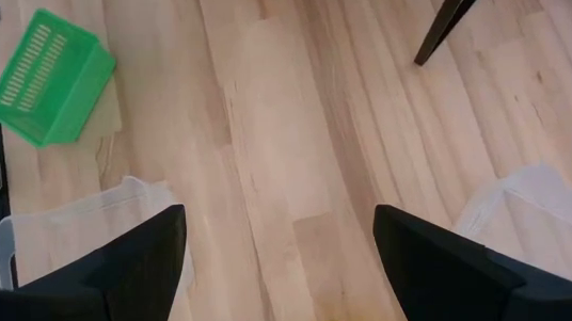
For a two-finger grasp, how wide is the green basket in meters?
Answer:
Roughly 0.120 metres.
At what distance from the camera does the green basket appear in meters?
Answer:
The green basket sits about 0.483 metres away.
